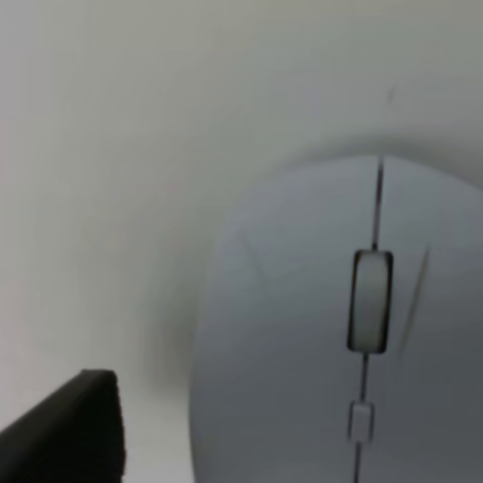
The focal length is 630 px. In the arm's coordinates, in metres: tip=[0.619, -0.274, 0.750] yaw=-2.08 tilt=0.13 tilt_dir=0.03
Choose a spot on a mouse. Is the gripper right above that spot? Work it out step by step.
Mouse: pixel (367, 327)
Where the gripper would land: (335, 392)
Offset right in the picture ~ 0.005 m
Offset up in the picture ~ 0.020 m
Picture right, in the arm's axes = (cos(yaw), sin(yaw)) = (cos(-2.08), sin(-2.08)) = (-0.487, -0.873)
Picture up, in the arm's axes = (-sin(yaw), cos(yaw)) = (0.873, -0.487)
Move = offset right * picture right + offset up * picture up = 0.005 * (-0.487, -0.873) + 0.020 * (0.873, -0.487) = (0.015, -0.014) m
Goal = tip + move = (0.619, -0.274) + (0.015, -0.014) = (0.634, -0.288) m
Distance to move = sqrt(0.015**2 + (-0.014)**2) = 0.021 m
Lined up (within 0.02 m)? 0.021 >= 0.02, so no
